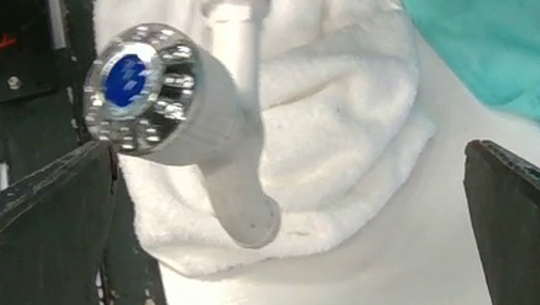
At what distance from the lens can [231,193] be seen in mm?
214

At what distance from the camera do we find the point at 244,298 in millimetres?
479

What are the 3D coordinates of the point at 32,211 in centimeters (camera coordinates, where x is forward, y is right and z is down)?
(10.4, -3.8, 0.9)

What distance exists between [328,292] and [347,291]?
0.014m

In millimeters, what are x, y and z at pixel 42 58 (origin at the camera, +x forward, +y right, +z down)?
(573, -207, -86)

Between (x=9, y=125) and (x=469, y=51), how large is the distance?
419 mm

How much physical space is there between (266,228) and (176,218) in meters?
0.240

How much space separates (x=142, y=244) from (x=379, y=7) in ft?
0.982

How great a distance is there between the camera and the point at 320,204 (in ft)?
1.472

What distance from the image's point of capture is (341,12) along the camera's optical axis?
0.565 meters

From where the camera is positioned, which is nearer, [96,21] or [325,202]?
[325,202]

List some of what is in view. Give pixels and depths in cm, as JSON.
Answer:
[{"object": "white spout", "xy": [228, 111], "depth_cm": 18.8}]

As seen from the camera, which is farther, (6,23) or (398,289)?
(6,23)

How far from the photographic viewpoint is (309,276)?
486 millimetres

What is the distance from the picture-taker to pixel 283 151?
1.480 ft

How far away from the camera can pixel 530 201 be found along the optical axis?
107mm

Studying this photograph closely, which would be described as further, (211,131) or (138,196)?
(138,196)

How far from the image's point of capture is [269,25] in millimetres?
565
